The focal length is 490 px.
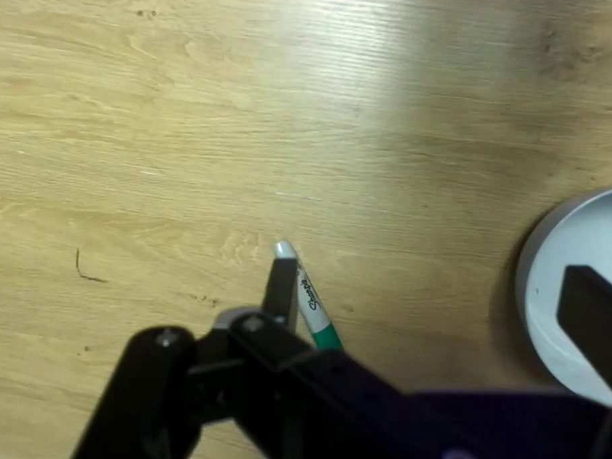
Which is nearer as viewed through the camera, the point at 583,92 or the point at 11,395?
the point at 583,92

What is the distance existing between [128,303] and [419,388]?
0.288 m

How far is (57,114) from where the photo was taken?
45.2cm

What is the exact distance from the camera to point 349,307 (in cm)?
45.4

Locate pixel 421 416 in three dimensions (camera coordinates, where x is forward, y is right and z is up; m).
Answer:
(0.077, 0.018, -0.030)

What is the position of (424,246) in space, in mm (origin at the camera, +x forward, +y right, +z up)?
(436, 107, -16)

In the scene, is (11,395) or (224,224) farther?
(11,395)

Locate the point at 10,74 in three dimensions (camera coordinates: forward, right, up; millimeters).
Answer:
(451, -262, 138)

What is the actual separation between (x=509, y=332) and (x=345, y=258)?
6.47 inches

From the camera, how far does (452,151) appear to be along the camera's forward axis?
419mm

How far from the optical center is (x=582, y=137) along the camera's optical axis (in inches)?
15.95

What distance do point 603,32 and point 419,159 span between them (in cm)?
17.6

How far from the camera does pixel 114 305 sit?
47.9 centimetres

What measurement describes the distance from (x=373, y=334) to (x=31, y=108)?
372 millimetres

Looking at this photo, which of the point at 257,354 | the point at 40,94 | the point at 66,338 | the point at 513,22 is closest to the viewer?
the point at 257,354

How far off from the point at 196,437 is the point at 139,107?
38.0cm

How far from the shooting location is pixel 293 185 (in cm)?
44.0

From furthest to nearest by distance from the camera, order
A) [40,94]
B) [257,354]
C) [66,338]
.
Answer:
[66,338], [40,94], [257,354]

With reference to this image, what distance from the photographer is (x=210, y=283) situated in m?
0.465

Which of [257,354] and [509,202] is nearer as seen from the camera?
[257,354]

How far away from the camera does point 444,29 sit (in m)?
0.403

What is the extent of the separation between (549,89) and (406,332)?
0.244 m

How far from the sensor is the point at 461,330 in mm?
445
